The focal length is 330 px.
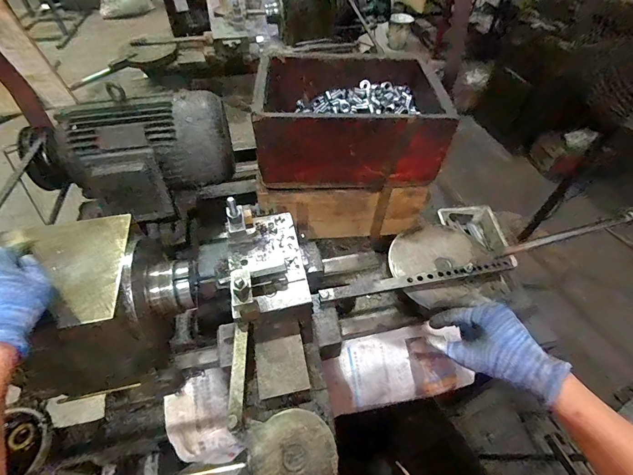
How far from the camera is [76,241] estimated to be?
41.7 cm

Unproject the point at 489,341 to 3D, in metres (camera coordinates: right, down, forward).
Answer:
(0.189, 0.114, 0.362)

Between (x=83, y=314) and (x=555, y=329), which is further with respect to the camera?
(x=555, y=329)

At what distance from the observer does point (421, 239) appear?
614 millimetres

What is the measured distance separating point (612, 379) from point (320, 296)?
1541 millimetres

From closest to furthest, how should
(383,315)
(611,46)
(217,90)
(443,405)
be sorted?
(383,315) → (443,405) → (217,90) → (611,46)

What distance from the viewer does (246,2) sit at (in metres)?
2.402

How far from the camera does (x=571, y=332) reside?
142.0 cm

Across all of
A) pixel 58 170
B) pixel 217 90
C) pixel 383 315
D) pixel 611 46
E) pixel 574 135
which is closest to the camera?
pixel 383 315

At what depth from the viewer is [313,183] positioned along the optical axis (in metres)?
0.658

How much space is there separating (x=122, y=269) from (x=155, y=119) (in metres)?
0.359

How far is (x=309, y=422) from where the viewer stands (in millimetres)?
401

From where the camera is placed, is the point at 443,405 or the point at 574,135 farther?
the point at 574,135

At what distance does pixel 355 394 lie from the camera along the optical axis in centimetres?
57.4

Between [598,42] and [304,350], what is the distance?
6.830 feet

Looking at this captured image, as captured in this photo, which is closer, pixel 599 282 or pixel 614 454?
pixel 614 454

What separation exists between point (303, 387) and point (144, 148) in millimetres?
479

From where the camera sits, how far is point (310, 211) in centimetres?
71.6

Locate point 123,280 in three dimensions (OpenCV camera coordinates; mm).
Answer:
(-223, 50, 383)

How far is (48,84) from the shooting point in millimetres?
735

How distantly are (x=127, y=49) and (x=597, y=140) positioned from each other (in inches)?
94.63

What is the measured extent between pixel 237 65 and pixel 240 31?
0.369 feet

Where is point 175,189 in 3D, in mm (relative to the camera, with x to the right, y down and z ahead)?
(-306, -104, 719)
